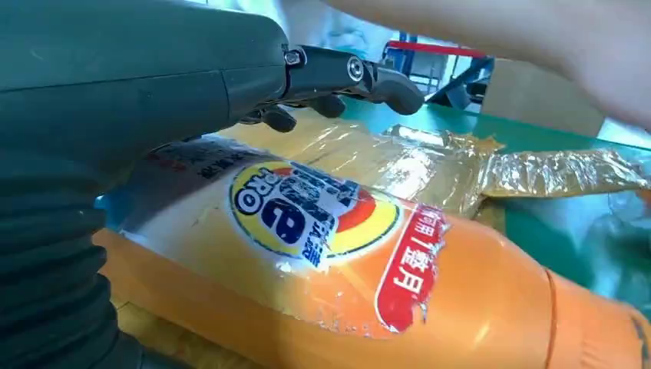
What's the depth to the surface at 604,129 in centimetres? No need to be exact. Just the number.
Answer:
62
Range to the surface at 525,70 in centimetres? No need to be exact. Just the number.
Answer:
66
what is distance of the surface at 576,130 to the camera
Give it in centimetres. No need to be exact. Just the number.
Answer:
64
how far apart the surface at 604,129 and the surface at 576,130
Give it in centimetres. No need to be exact. Just the number.
Answer:
4
